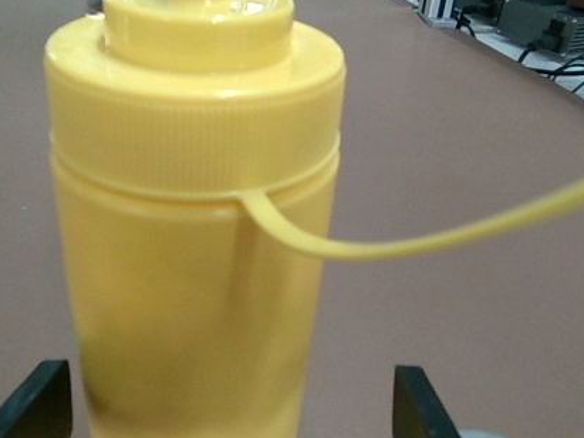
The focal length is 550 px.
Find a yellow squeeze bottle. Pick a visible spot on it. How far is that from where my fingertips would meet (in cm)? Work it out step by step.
Where the fingertips would meet: at (237, 377), depth: about 16.4 cm
Yellow squeeze bottle: at (192, 100), depth: about 9.0 cm
Forward = object depth - fingertip depth = 9.0 - 16.4 = -7.4 cm
Right of the fingertips: about -0.2 cm
Down from the fingertips: about -7.2 cm
Distance = sqrt(forward^2 + right^2 + down^2) = sqrt((-7.4)^2 + (-0.2)^2 + (-7.2)^2) = 10.3 cm
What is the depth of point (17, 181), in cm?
36.7
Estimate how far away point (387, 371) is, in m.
0.251
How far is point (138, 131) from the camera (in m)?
0.093
